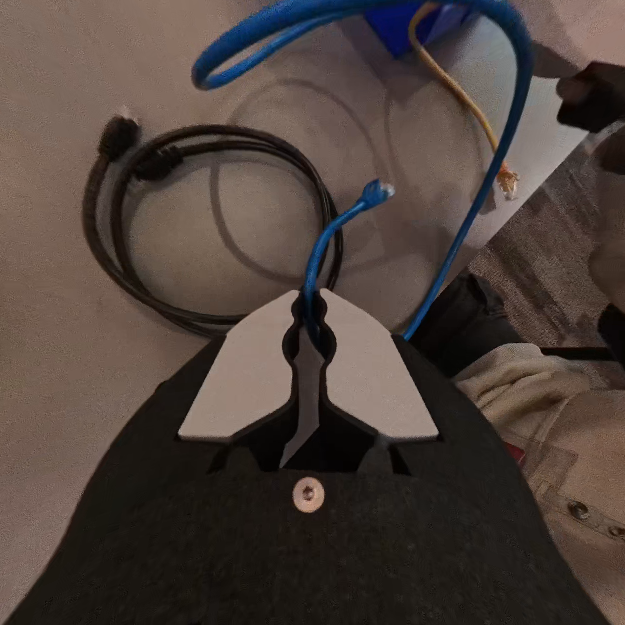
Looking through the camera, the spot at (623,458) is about 17.2 centimeters away.
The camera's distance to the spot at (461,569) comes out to 4.0 centimeters.
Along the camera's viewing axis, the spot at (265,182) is 20.1 centimeters out.
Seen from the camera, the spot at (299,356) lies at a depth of 19.1 centimeters.
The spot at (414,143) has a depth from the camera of 24.3 centimeters.
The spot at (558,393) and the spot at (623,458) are 10.3 centimeters apart.
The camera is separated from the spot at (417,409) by 6.9 centimeters.
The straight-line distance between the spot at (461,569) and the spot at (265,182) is 22.0 centimeters.
